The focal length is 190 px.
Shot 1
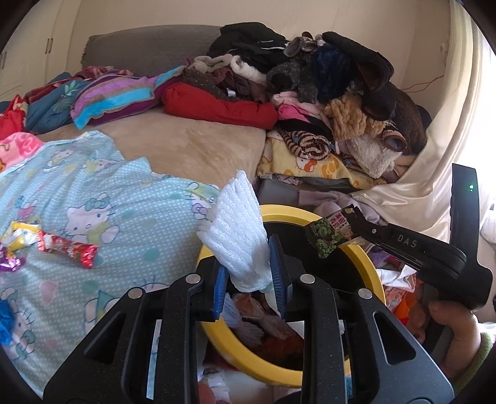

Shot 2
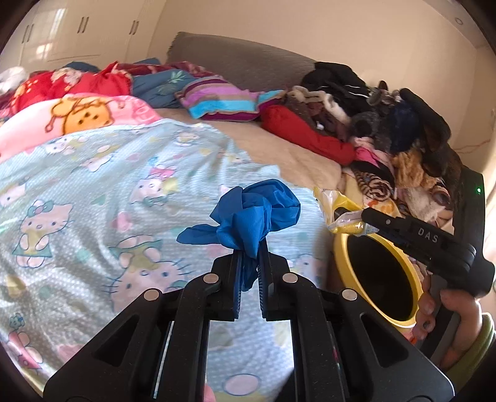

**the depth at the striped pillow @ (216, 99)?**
69.1 cm.

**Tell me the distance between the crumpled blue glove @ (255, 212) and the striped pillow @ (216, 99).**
72.8 cm.

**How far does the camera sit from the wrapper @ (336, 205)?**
20.4 cm.

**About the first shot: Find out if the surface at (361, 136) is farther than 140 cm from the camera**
No.

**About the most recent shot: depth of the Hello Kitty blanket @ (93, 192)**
22.8 cm.

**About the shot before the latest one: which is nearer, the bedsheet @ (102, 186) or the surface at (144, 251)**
The surface at (144, 251).

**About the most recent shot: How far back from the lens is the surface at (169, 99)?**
75.2 cm.

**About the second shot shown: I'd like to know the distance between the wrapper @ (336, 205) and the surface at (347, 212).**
1.6 cm.

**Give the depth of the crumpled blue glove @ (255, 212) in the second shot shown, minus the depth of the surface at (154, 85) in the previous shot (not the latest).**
-58.5 cm.

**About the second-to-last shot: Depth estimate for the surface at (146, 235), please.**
22.6 cm.

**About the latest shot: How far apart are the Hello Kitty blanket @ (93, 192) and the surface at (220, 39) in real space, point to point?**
201.2 cm.

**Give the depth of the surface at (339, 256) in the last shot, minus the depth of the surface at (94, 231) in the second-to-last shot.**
7.2 cm.

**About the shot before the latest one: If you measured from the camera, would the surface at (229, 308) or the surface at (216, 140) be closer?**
The surface at (229, 308).

